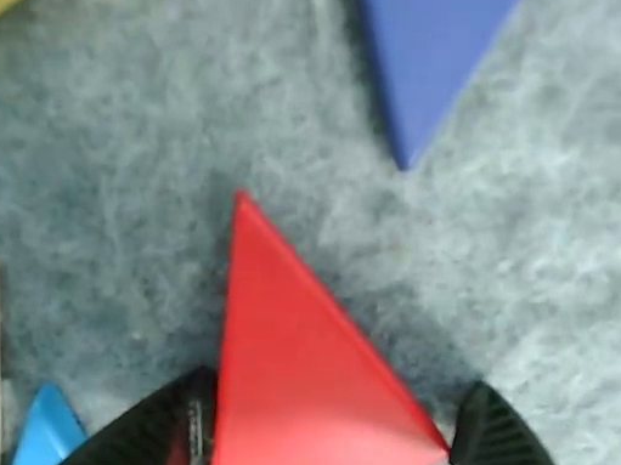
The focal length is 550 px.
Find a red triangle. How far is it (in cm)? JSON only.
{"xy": [322, 434], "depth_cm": 10.8}
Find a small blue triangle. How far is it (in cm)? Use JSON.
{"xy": [429, 37], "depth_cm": 8.5}
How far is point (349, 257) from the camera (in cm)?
10.6
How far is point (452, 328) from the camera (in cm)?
11.0
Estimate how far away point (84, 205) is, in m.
0.104
